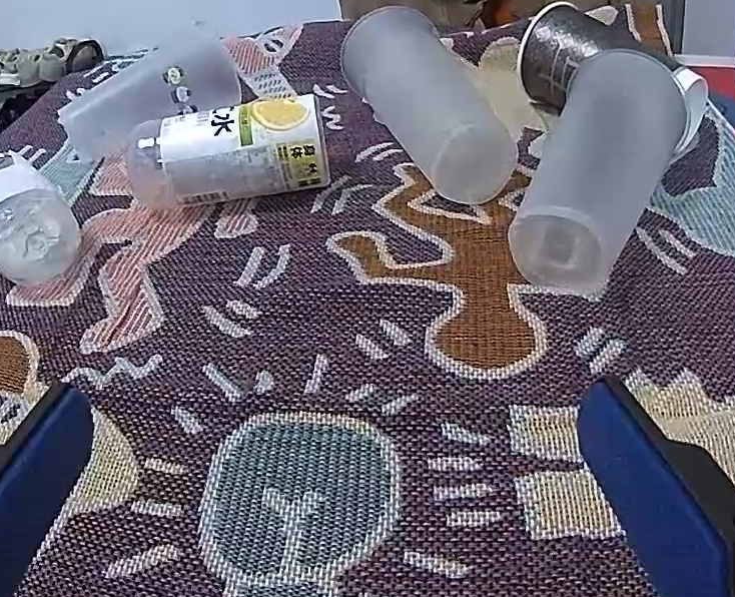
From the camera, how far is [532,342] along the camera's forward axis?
0.950ft

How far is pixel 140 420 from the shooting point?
0.274m

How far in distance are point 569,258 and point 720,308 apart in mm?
90

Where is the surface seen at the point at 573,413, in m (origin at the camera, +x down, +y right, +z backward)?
(0.051, 0.089, -0.254)

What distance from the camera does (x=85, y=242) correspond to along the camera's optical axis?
392 mm

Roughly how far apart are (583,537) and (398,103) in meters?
0.304

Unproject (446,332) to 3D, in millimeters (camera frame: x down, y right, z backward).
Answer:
(17, 39, -303)

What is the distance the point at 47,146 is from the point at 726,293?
1.844 feet

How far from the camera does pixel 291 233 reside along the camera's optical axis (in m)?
0.379

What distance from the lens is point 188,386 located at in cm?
28.6

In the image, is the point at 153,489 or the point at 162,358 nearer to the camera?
the point at 153,489

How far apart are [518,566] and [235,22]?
189.2cm

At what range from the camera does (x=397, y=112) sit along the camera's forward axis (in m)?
0.408

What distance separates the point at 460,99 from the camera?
37.6 cm

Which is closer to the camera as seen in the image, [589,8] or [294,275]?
[294,275]

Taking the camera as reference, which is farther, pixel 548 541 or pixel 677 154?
pixel 677 154

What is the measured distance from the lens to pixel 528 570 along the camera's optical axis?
0.204m

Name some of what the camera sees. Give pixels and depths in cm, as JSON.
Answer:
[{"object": "long frosted cup", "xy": [429, 115], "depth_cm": 37.6}]
